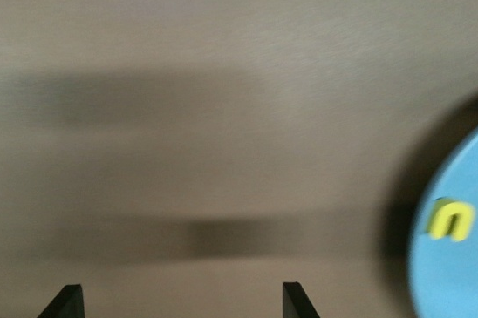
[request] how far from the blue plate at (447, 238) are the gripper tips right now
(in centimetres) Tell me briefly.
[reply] Approximately 16.4 centimetres.
